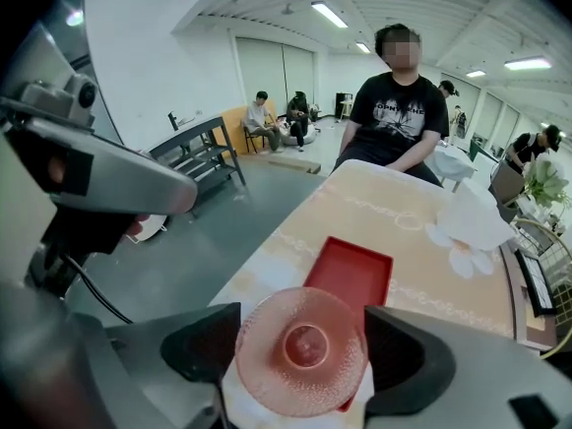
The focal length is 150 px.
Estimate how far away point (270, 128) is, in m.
2.268
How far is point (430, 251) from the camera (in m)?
0.210
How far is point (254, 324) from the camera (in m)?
0.094
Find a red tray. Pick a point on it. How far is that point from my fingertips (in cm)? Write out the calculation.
Where the fingertips would meet: pixel (294, 299), depth ≈ 10.7 cm
Red tray: pixel (360, 263), depth ≈ 20.3 cm
Ahead = object depth − fingertip depth = 20.3 − 10.7 = 9.6 cm
Right of the fingertips ≈ 8.9 cm
Down from the fingertips ≈ -0.4 cm
Straight-line distance = √(ahead² + right² + down²) = √(9.6² + 8.9² + (-0.4)²) = 13.1 cm
